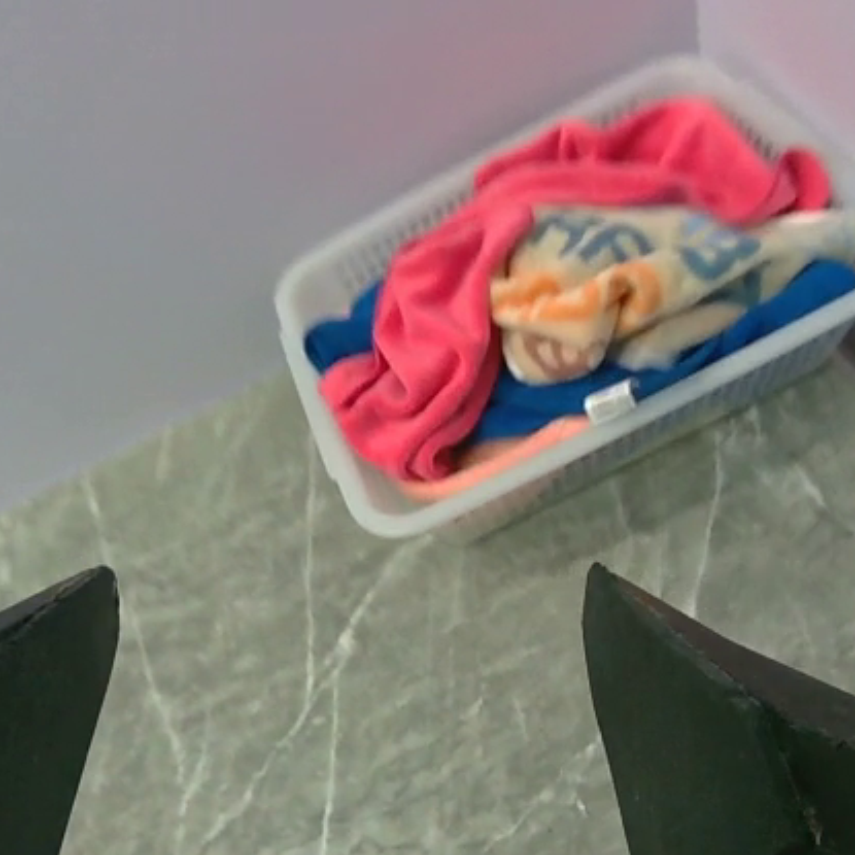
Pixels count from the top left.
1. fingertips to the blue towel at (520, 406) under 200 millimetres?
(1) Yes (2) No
2
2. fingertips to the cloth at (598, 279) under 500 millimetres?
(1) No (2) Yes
2
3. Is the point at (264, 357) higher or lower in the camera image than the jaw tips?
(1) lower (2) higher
2
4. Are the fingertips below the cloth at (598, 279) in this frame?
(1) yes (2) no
1
